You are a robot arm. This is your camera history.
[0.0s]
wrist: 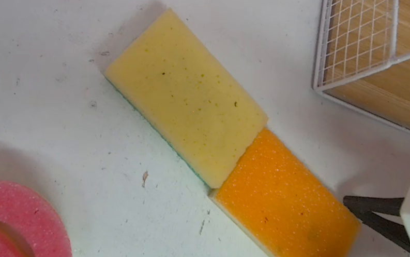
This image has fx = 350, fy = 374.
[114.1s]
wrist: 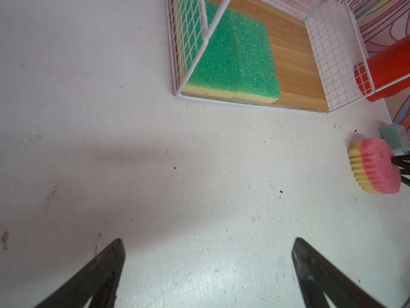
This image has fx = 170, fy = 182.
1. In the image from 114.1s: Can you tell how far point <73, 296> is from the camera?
It's 6.2cm away.
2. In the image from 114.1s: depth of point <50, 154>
Its depth is about 14.0cm.
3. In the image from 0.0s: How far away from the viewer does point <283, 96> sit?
Roughly 31.6cm from the viewpoint.
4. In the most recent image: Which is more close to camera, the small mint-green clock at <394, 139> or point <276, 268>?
Point <276, 268> is nearer.
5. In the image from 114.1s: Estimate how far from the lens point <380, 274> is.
Depth: 29.5cm.
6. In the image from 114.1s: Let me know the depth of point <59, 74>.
Around 15.5cm.
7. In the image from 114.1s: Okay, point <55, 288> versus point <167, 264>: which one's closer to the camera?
That would be point <55, 288>.
